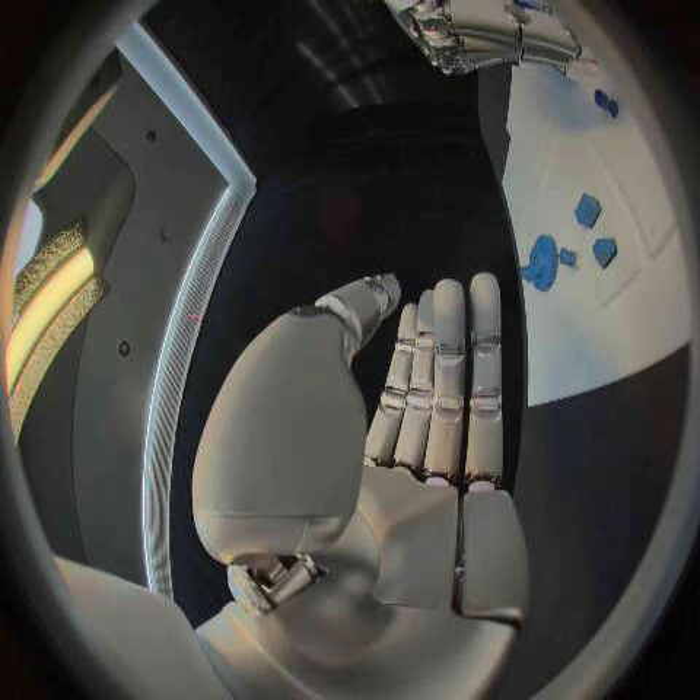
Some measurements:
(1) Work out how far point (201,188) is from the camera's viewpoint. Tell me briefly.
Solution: Relative to the camera, point (201,188) sits at a depth of 1.18 metres.
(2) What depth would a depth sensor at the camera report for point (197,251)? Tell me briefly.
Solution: From the viewpoint of this photo, point (197,251) is 1.22 metres away.
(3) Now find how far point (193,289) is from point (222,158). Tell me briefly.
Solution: The direct distance between point (222,158) and point (193,289) works out to 1.06 metres.
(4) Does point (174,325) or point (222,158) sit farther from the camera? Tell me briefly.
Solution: Comparing point (222,158) and point (174,325), the more distant object is point (222,158).
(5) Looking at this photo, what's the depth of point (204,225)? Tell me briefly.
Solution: Measured from the camera, point (204,225) is 1.26 metres away.
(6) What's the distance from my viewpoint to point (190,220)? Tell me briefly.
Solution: Point (190,220) is at a depth of 1.15 metres.
